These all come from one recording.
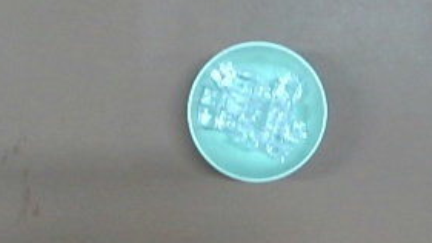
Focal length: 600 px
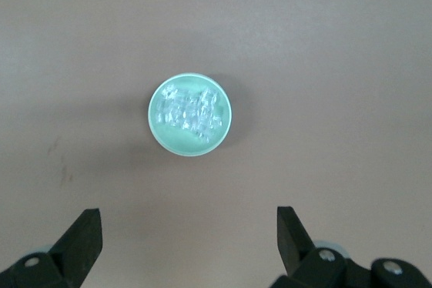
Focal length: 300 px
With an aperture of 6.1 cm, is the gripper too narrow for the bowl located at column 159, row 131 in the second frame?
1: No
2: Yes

2

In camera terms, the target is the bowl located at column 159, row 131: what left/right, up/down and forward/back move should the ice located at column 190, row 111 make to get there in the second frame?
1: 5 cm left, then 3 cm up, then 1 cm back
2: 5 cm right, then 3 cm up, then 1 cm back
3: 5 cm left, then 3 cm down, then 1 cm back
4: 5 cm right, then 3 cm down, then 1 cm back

3

